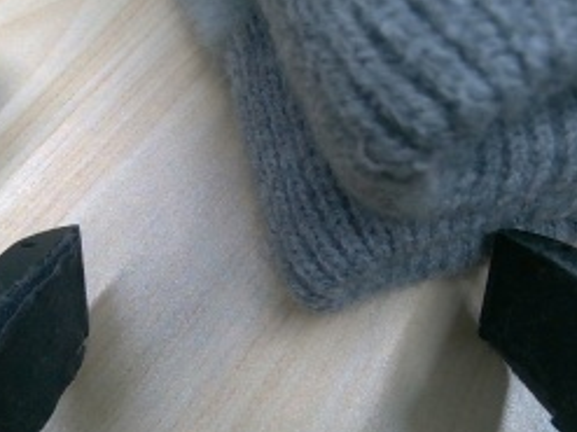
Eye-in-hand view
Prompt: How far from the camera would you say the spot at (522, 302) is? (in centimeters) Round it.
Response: about 8 cm

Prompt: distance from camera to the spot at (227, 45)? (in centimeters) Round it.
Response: about 13 cm

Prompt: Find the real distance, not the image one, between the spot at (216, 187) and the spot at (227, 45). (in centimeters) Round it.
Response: about 4 cm

